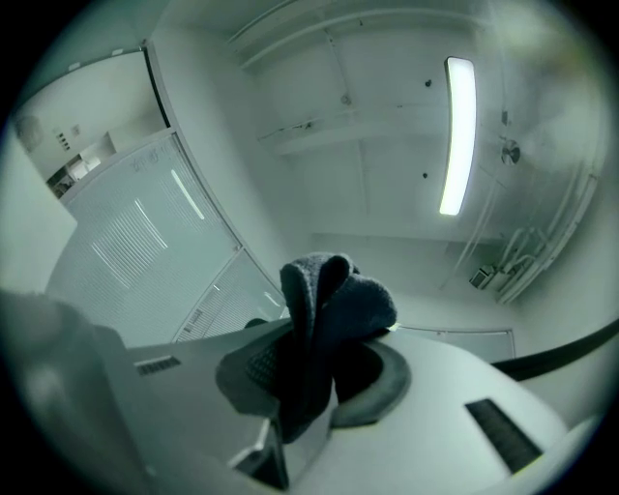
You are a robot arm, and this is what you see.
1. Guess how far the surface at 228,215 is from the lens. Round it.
About 1.3 m.
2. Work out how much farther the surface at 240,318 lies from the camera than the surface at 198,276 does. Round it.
About 0.4 m.
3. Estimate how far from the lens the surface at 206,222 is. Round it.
About 1.1 m.
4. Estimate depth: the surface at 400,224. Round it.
About 2.1 m.
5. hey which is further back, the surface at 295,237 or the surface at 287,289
The surface at 295,237.
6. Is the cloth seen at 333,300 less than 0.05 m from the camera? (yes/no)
No.
